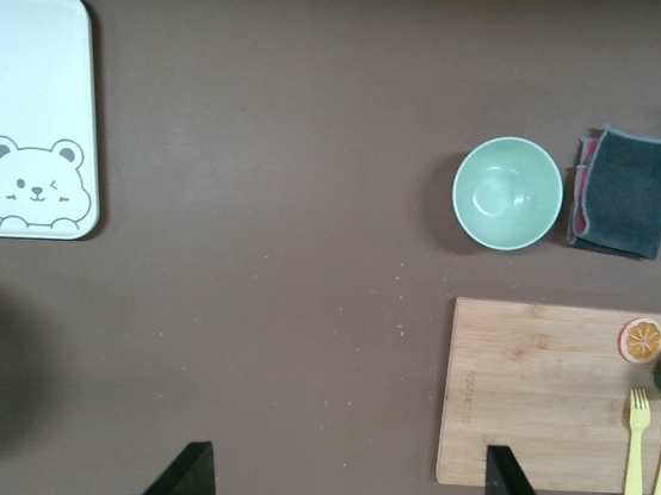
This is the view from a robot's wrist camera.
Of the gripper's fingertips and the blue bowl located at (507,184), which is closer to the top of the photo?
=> the blue bowl located at (507,184)
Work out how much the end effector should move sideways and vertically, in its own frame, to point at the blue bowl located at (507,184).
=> 15.6 cm to the right; 13.6 cm up
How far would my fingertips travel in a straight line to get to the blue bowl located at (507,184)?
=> 43.8 cm
